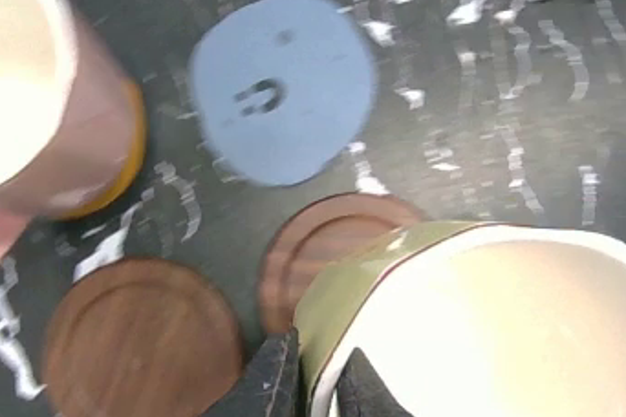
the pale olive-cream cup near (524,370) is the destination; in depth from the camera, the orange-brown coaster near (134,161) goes closer
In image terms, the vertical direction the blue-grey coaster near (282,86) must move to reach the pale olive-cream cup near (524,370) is down.
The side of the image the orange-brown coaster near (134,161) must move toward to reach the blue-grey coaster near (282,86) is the right.
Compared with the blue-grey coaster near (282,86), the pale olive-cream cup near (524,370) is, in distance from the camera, closer.
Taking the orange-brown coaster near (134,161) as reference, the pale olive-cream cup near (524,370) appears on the right side in the photo.
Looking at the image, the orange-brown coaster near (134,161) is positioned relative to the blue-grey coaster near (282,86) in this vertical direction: down.
